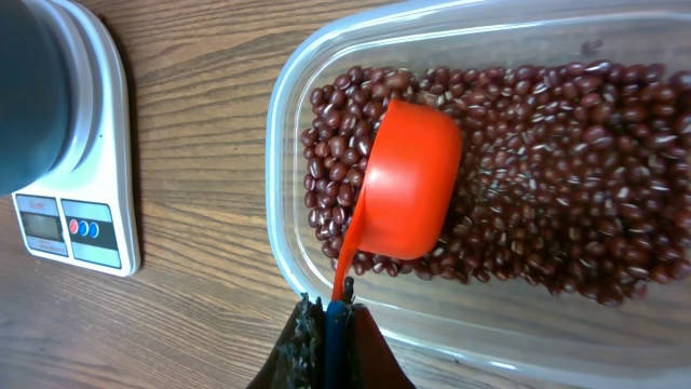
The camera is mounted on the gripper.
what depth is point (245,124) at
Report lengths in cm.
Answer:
23.5 centimetres
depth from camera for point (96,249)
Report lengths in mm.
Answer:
290 millimetres
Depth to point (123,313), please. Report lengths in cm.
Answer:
31.0 centimetres
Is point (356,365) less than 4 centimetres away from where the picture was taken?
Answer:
nope
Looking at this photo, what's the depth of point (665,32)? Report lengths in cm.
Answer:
14.2 centimetres
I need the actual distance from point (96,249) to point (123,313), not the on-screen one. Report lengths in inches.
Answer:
2.6 inches
